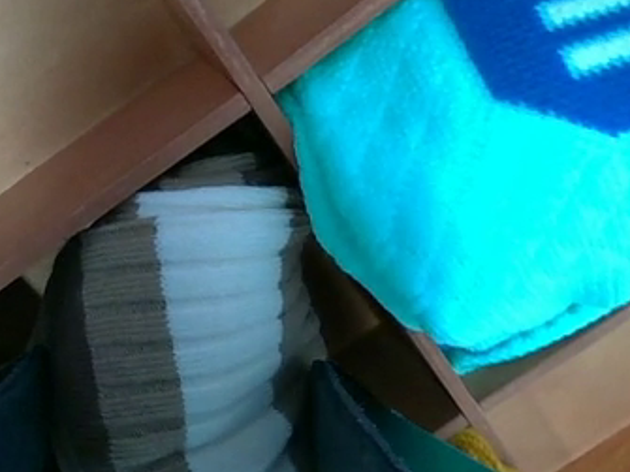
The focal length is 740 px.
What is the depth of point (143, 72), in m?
0.16
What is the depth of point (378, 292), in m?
0.13
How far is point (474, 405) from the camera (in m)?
0.15
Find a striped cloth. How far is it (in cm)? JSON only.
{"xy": [183, 341], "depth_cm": 12.5}
